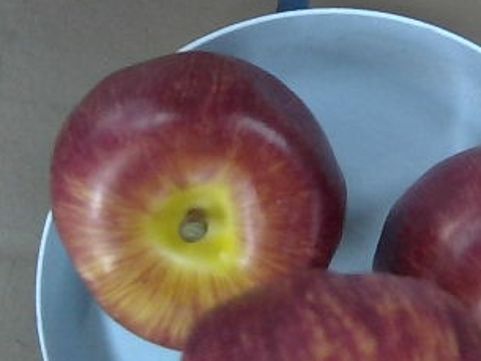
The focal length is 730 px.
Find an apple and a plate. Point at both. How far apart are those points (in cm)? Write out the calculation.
Apple: pixel (201, 191), depth ≈ 17.2 cm
Plate: pixel (404, 95), depth ≈ 23.7 cm
Gap in the image plane ≈ 6.4 cm
Depth gap = 23.7 - 17.2 = 6.5 cm
Distance = √(gap in the image plane² + depth gap²) = √(6.4² + 6.5²) = 9.1 cm
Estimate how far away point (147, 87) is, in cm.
17.7
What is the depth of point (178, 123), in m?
0.17
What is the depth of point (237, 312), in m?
0.13
